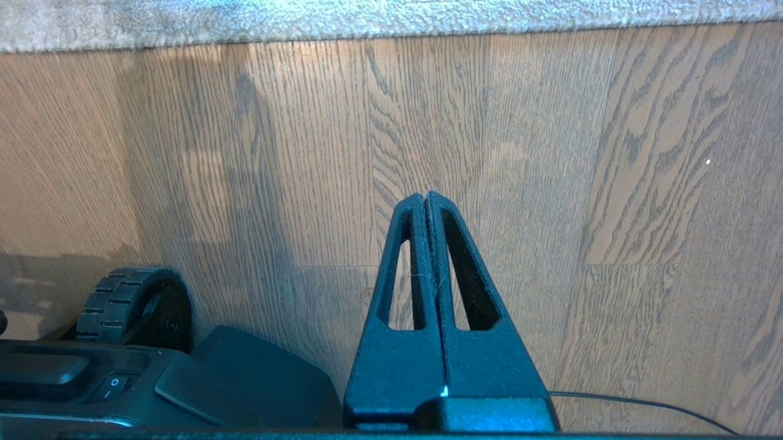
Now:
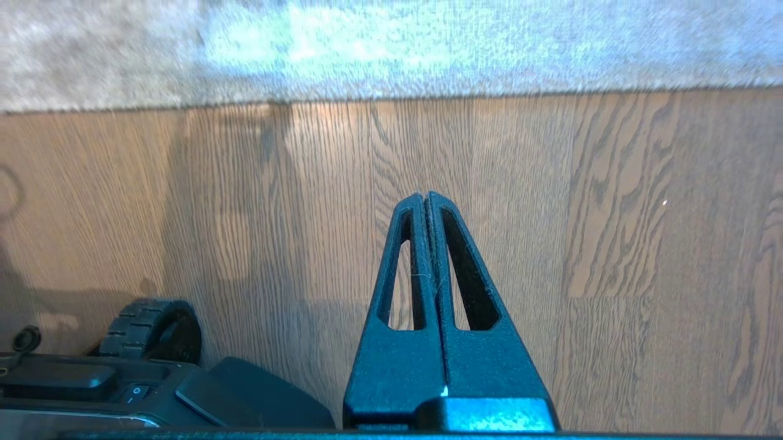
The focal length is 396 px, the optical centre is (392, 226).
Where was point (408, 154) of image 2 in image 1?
[411, 104]
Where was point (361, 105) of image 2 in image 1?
[355, 44]
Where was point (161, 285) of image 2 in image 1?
[142, 250]
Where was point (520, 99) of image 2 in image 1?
[549, 35]
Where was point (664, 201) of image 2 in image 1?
[708, 160]
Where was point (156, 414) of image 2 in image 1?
[132, 415]
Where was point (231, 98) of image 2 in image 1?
[195, 36]
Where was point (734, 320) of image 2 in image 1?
[764, 287]
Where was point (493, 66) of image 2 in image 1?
out of view
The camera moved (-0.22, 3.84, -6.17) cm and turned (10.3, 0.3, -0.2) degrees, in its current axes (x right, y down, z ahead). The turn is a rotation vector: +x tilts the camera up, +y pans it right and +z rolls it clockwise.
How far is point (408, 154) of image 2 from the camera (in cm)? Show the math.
In image 1: (411, 104)
Lens distortion: small
With the camera's turn undone = (411, 104) rotated by (-10.3, -0.3, 0.2) degrees = (409, 179)
Disparity in y = 179 - 154 = 25 px
Pixels from centre = 179 - 226 = -47 px
Depth = (focal length * move down - pixels from centre * move ahead) / disparity = (396 * 3.84 - (-47) * (-6.17)) / 25 = (1520.64 - 289.99) / 25 = 1230.65 / 25 = 49.2 cm
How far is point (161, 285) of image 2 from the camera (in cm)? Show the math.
In image 1: (142, 250)
Lens distortion: small
With the camera's turn undone = (142, 250) rotated by (-10.3, -0.3, 0.2) degrees = (132, 322)
Disparity in y = 322 - 285 = 37 px
Pixels from centre = 322 - 226 = 96 px
Depth = (focal length * move down - pixels from centre * move ahead) / disparity = (396 * 3.84 - 96 * (-6.17)) / 37 = (1520.64 - (-592.32)) / 37 = 2112.96 / 37 = 57.1 cm
